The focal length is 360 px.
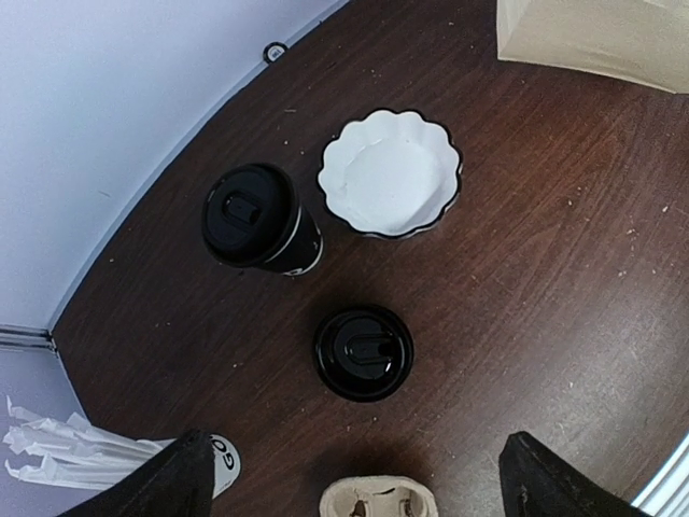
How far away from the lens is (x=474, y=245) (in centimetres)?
34.1

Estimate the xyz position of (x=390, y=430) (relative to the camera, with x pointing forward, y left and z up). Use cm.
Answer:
(32.2, -3.4, -15.3)

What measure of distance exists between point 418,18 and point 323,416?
515mm

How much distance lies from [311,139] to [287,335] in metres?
0.23

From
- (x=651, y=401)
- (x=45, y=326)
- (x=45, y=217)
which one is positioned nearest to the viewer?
(x=651, y=401)

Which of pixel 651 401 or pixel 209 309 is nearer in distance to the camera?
pixel 651 401

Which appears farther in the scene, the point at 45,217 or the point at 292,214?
the point at 45,217

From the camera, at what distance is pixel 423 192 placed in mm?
353

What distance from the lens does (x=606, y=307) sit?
296 millimetres

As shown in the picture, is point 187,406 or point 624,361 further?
point 187,406

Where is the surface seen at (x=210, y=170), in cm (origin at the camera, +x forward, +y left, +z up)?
(43.7, 18.8, 12.9)

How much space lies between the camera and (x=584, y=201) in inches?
12.66

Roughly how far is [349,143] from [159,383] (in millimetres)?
362

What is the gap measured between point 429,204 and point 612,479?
34.2cm

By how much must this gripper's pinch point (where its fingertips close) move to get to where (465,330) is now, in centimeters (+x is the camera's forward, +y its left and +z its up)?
(23.3, -10.3, -0.4)

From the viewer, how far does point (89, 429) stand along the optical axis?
17.6cm

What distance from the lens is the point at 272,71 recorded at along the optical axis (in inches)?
17.82

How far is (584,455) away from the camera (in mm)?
271

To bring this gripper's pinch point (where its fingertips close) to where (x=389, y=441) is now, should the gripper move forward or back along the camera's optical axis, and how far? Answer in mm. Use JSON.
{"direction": "forward", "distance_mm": 227}

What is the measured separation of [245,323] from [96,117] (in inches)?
13.11

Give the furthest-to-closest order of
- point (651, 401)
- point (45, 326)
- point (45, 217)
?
1. point (45, 326)
2. point (45, 217)
3. point (651, 401)

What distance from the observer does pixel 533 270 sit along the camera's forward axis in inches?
12.67

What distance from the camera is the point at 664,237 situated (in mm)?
290

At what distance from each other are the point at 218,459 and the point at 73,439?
17.4 cm

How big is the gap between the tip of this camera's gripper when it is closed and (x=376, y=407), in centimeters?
25.0

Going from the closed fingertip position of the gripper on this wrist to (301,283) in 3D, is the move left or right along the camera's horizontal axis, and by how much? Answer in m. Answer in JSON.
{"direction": "left", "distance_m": 0.055}

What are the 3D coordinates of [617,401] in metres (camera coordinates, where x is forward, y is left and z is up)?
(0.274, -0.257, -0.128)
